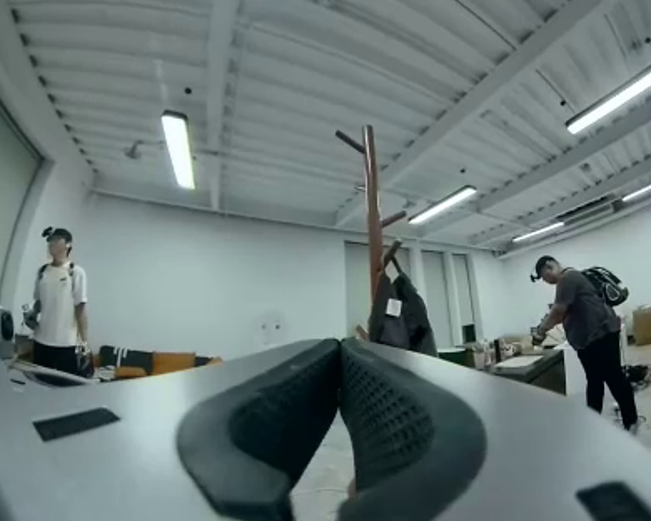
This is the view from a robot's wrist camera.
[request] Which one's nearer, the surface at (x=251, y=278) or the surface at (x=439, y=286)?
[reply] the surface at (x=251, y=278)
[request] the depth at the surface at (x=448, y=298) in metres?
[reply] 6.3 m
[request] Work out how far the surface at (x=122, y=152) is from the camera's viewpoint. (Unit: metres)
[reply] 2.8 m
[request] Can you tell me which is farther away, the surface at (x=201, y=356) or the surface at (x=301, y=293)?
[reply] the surface at (x=301, y=293)
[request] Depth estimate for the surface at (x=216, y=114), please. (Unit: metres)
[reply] 2.1 m
